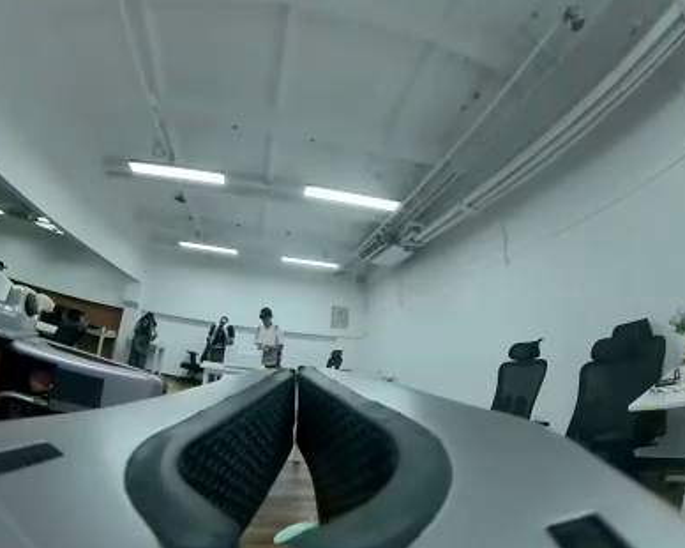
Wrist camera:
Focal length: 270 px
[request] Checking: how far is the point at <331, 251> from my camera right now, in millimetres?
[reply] roughly 5913mm
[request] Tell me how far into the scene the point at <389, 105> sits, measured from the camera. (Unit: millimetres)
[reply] roughly 2768mm
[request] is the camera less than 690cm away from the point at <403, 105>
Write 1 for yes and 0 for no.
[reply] 1
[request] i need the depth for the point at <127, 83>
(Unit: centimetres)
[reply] roughly 206.2cm
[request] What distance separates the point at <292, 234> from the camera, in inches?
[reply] roughly 204.7in
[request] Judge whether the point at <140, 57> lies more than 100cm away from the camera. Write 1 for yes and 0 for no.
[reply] 1
